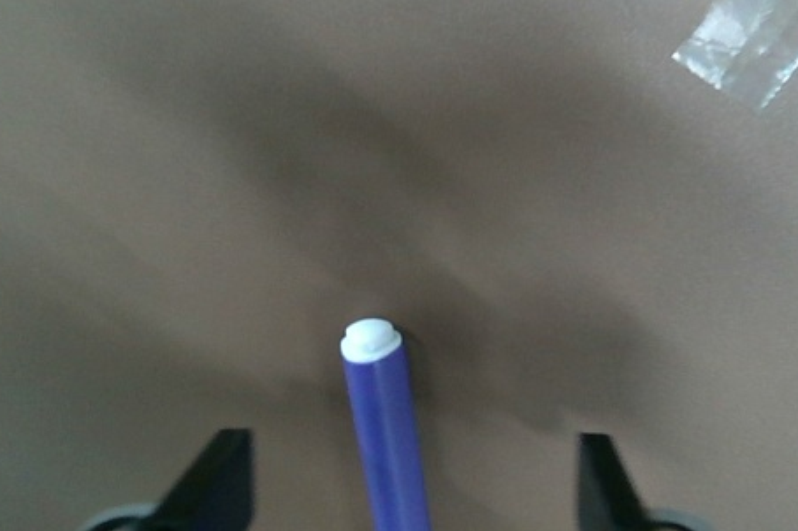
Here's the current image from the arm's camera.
gap between jaw tips and the purple pen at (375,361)? Tell me briefly. Distance from the fingertips to the purple pen: 0.029 m.
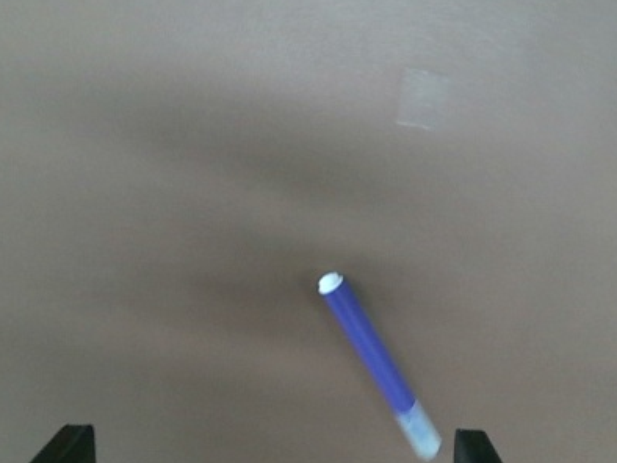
gap between jaw tips and the purple pen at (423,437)? Tell me briefly. Distance from the fingertips to the purple pen: 0.241 m.
